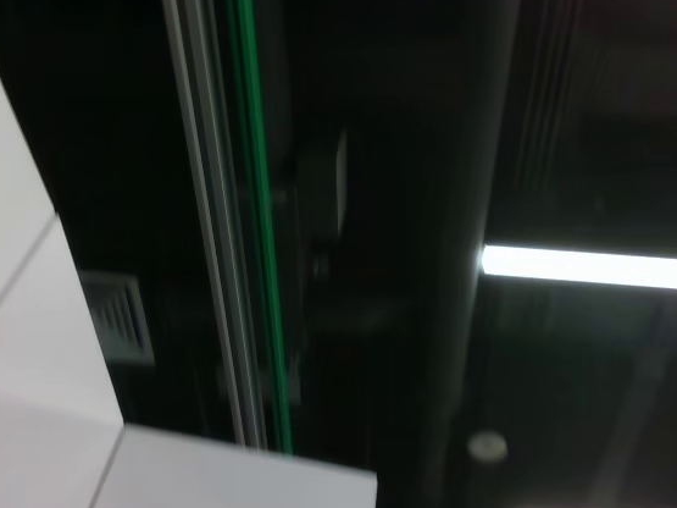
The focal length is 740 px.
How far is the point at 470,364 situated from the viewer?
3487 mm

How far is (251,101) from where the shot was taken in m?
2.256

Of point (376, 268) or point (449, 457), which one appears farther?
point (449, 457)

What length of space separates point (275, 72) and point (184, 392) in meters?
1.592

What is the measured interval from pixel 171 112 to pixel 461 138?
43.82 inches

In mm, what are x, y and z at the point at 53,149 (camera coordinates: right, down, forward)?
(-1149, -421, 3000)

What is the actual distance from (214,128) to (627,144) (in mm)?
1520

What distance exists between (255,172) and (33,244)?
1.572m

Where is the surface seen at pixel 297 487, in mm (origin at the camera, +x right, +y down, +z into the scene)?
(-60, 337, 1076)

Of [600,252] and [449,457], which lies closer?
[600,252]

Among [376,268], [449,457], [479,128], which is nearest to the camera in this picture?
[479,128]

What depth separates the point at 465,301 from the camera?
9.747ft

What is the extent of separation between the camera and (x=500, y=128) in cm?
275.5

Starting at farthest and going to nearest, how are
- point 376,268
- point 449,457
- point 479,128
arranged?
point 449,457
point 376,268
point 479,128

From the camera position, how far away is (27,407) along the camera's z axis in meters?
0.836

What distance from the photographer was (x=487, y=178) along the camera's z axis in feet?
8.656

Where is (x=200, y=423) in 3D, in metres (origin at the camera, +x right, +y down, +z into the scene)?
(-0.650, 0.798, 3.507)

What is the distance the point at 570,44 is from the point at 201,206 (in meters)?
1.361

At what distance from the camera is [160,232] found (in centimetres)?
315.9

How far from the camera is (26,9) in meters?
2.685

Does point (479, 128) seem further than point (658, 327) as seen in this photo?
No

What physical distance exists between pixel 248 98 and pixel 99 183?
1.093 meters

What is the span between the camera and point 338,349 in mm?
3470
